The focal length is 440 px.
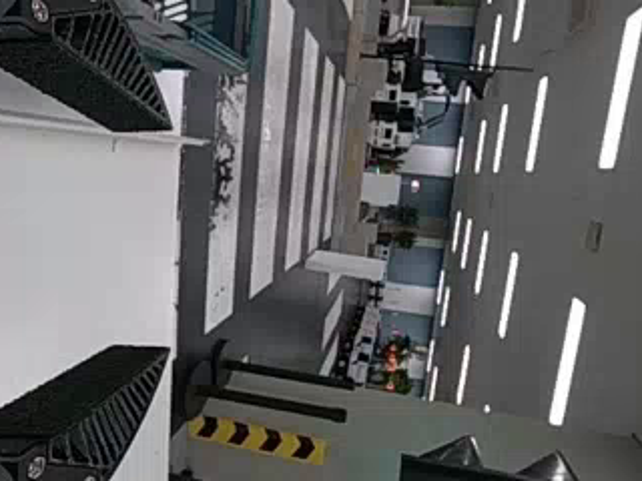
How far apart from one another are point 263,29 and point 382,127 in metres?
6.421

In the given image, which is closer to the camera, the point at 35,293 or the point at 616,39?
the point at 35,293

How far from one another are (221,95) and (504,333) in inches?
211.43

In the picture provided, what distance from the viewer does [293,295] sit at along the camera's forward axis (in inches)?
183.99

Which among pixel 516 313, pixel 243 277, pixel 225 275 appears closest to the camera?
pixel 225 275

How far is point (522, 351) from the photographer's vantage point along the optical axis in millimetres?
5252

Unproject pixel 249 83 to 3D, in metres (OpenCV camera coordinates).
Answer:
(-0.450, -0.999, 2.747)

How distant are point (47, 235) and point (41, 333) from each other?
93mm

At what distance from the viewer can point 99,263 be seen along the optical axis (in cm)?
47.5

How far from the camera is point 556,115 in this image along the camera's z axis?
17.037ft

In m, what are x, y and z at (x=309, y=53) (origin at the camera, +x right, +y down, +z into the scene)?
(-0.103, -1.773, 4.087)

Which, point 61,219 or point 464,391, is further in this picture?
point 464,391

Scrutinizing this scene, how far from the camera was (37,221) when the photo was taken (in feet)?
1.275

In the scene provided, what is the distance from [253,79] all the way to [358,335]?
878.8 cm

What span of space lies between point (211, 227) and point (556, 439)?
2.457m

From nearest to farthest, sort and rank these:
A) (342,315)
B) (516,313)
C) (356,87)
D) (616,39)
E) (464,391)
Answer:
(616,39) < (516,313) < (356,87) < (464,391) < (342,315)

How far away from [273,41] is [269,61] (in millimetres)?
165

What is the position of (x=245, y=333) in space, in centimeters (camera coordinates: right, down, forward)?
(-57.0, 70.8, 331.0)

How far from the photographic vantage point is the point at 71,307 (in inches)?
17.46

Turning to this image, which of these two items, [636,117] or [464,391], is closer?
[636,117]

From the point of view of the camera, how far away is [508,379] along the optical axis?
570.9cm

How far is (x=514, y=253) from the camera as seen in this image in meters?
6.246

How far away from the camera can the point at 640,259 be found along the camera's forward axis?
9.706ft
